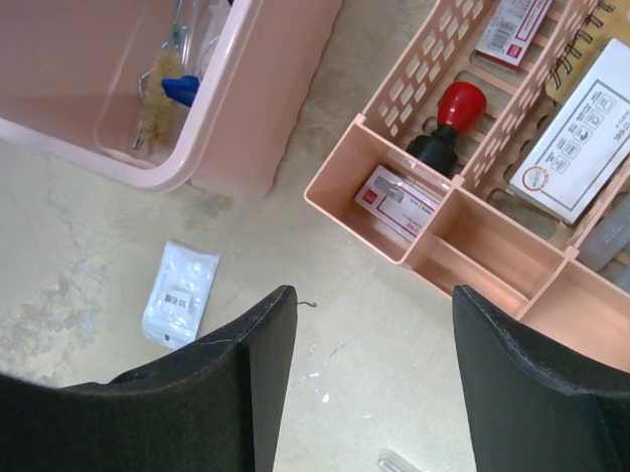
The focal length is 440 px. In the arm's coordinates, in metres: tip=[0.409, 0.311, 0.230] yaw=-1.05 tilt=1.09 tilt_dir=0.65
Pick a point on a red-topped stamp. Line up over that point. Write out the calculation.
Red-topped stamp: pixel (452, 115)
Where the gripper would land: (438, 312)
Gap right in the image ≈ 0.018 m
Gap up in the image ≈ 0.149 m
Image right, in the arm's axes = (cos(yaw), sin(yaw)) = (cos(-1.05), sin(-1.05)) = (0.498, -0.867)
Image up, in the arm's axes = (-sin(yaw), cos(yaw)) = (0.867, 0.498)
Move = gap right × image right + gap up × image up = 0.018 × (0.498, -0.867) + 0.149 × (0.867, 0.498) = (0.138, 0.059) m
Target = tip + move = (0.409, 0.311) + (0.138, 0.059) = (0.547, 0.370) m
Distance to move = √(0.138² + 0.059²) = 0.150 m
Lined up already (within 0.02 m)? 0.150 ≥ 0.02, so no
